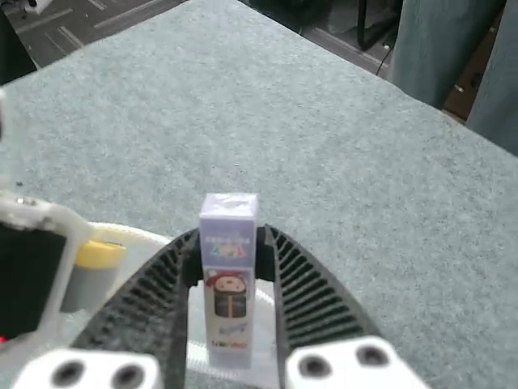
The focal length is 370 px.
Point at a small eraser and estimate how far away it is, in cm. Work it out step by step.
Pixel: (228, 215)
Endpoints: (204, 280), (254, 280)
Apparent size = 254 − 204 = 50 px
Actual size ≈ 1.7 cm
Distance from the camera = focal length × actual size / apparent size = 370 × 1.7 / 50 = 12.6 cm
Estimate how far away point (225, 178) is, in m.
0.412
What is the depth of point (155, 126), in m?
0.464
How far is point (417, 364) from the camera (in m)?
0.297
